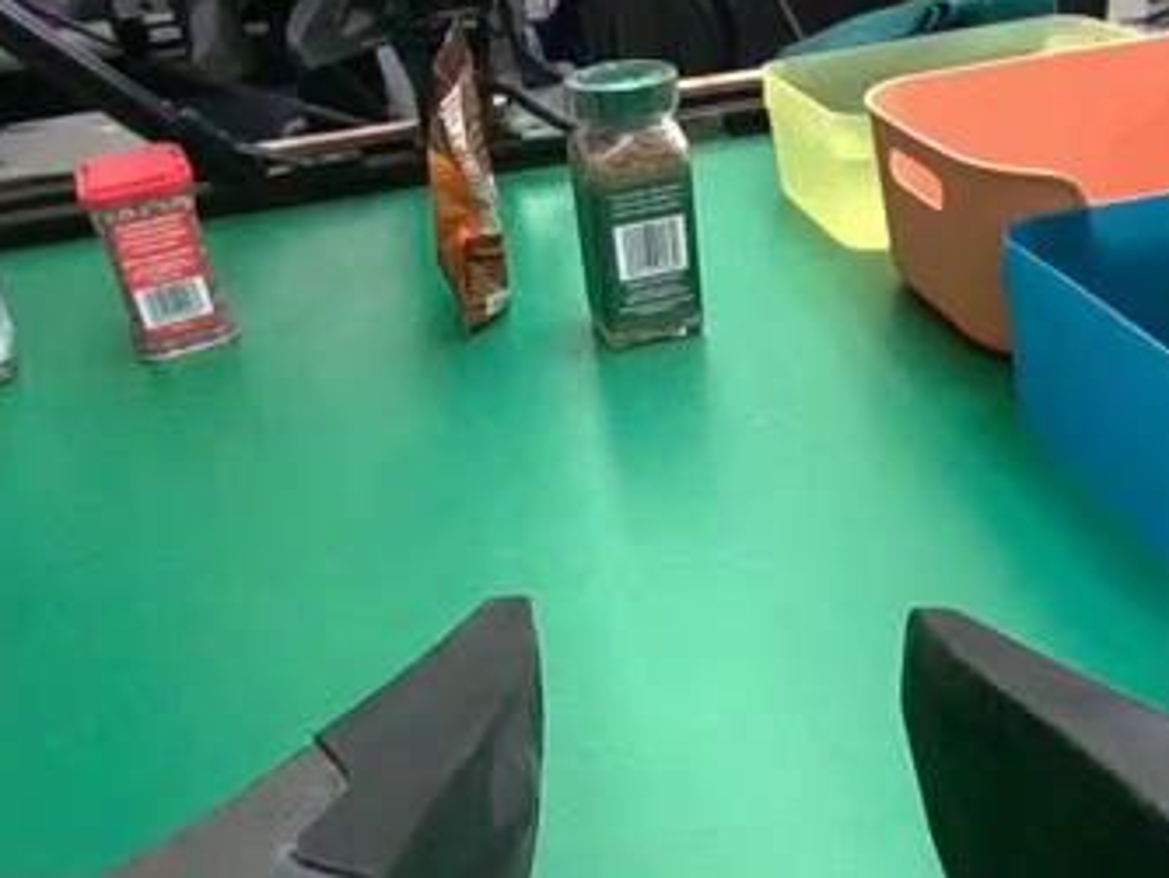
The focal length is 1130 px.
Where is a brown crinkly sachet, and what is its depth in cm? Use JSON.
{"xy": [460, 183], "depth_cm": 47.2}
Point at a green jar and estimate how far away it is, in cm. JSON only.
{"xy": [624, 145], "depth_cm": 43.3}
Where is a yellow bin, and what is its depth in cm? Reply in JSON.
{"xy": [834, 152], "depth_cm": 52.0}
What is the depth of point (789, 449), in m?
0.39
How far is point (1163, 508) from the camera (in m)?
0.32
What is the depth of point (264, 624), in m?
0.34
